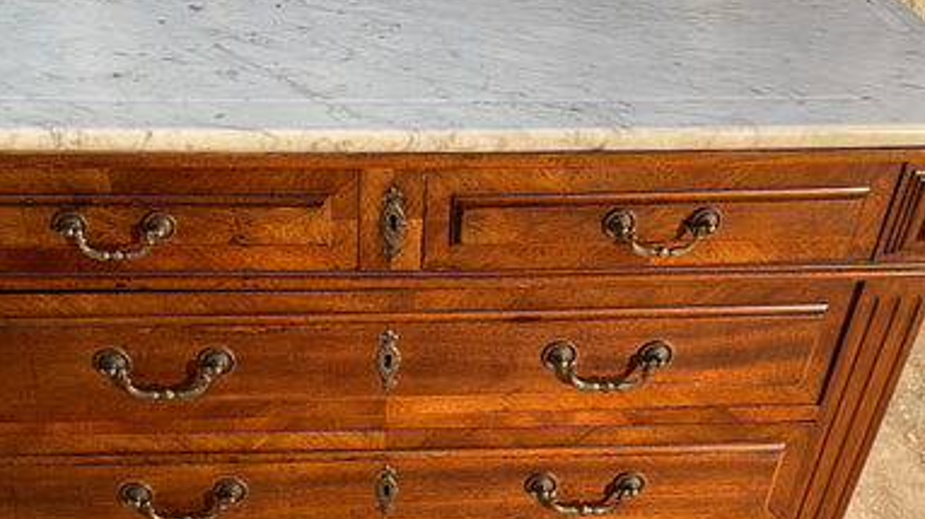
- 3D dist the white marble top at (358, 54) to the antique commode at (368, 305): 24 centimetres
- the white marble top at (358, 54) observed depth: 142 centimetres
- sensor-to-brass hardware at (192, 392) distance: 142 centimetres
